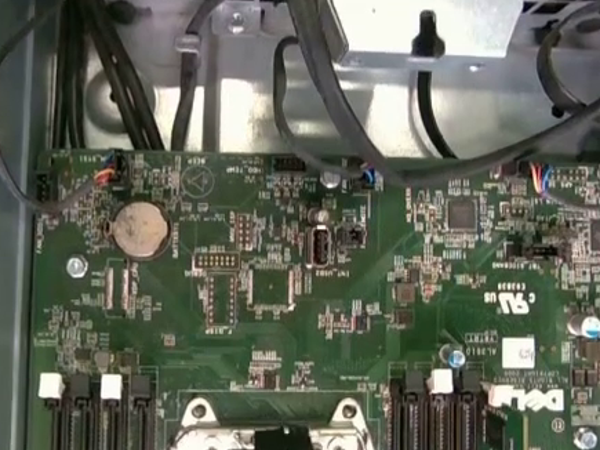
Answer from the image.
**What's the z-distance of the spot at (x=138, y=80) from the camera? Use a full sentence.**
The z-distance from the camera to the spot at (x=138, y=80) is 0.214 meters.

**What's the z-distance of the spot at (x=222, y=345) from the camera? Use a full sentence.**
The z-distance from the camera to the spot at (x=222, y=345) is 0.202 meters.

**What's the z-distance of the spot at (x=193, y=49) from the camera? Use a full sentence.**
The z-distance from the camera to the spot at (x=193, y=49) is 0.218 meters.

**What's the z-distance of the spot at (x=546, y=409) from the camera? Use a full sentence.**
The z-distance from the camera to the spot at (x=546, y=409) is 0.218 meters.

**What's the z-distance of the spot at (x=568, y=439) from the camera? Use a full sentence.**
The z-distance from the camera to the spot at (x=568, y=439) is 0.218 meters.

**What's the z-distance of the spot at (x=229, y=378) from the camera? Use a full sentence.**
The z-distance from the camera to the spot at (x=229, y=378) is 0.201 meters.

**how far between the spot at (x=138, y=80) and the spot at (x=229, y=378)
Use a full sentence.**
In the real scene, the spot at (x=138, y=80) and the spot at (x=229, y=378) are separated by 0.121 meters, point to point.

